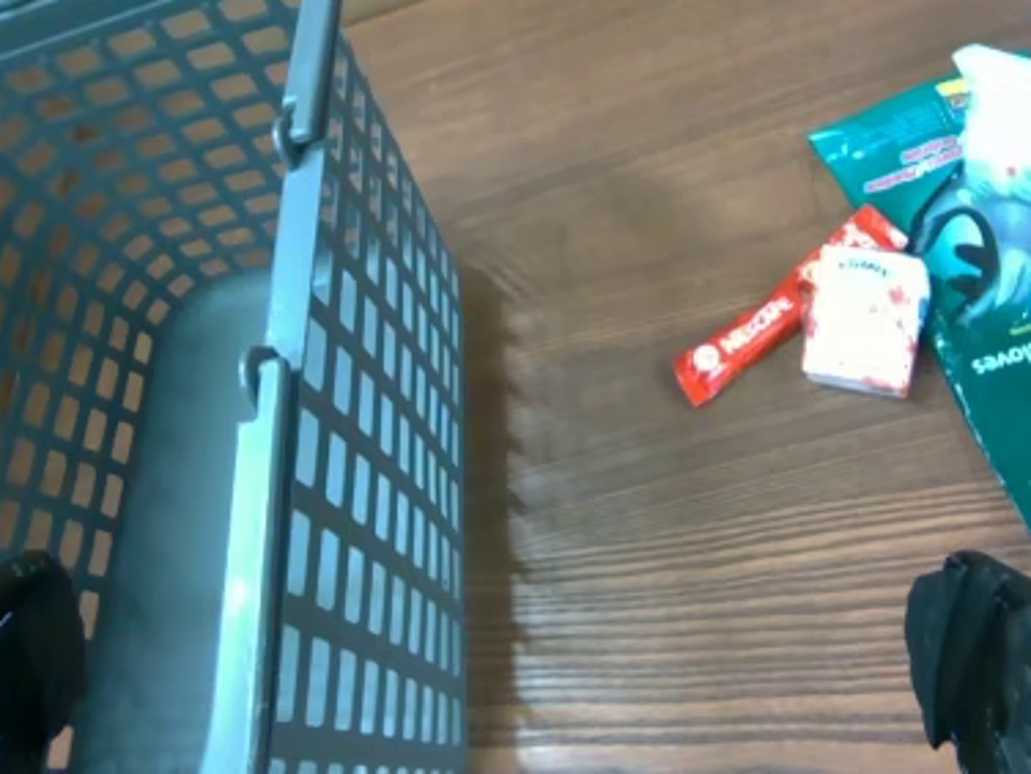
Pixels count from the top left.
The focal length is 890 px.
how wide the small red-and-white packet at <870, 303> is (centimeters)? Answer in JSON.
Answer: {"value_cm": 5.5}
Give me the depth of the small red-and-white packet at <870, 303>. (Unit: centimeters) Answer in JSON.
Answer: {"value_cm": 47.6}
